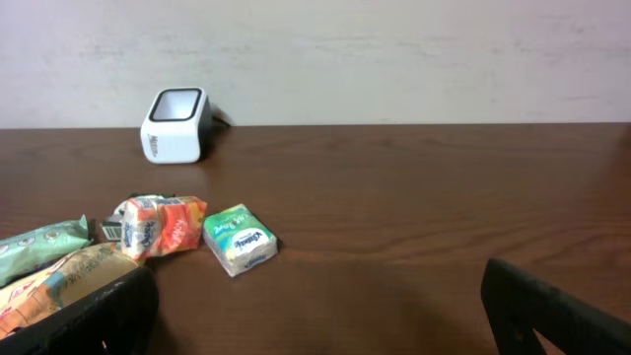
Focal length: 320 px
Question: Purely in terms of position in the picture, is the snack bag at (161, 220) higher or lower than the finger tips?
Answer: In the picture, the snack bag at (161, 220) appears higher than the finger tips.

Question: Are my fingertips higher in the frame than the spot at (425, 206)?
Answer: No.

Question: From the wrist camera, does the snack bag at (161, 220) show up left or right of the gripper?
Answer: left

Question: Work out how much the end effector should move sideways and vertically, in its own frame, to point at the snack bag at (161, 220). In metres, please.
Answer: You'd move 0.147 m to the left and 0.095 m down.

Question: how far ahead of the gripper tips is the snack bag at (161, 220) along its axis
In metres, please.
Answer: 0.189 m along the approach axis.

